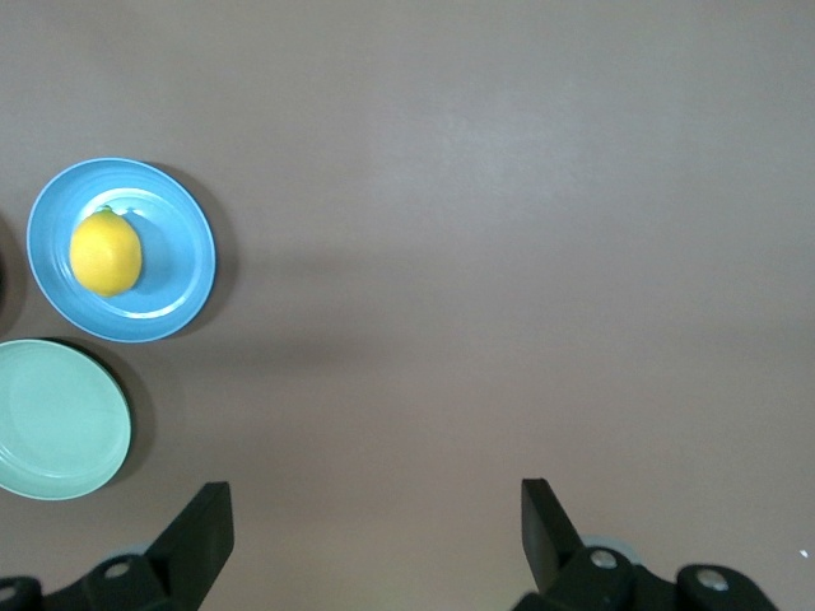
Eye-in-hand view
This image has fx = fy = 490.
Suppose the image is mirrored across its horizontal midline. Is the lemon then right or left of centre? Left.
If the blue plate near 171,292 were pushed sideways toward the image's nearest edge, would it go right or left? Left.
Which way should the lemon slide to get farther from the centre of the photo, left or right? Left.
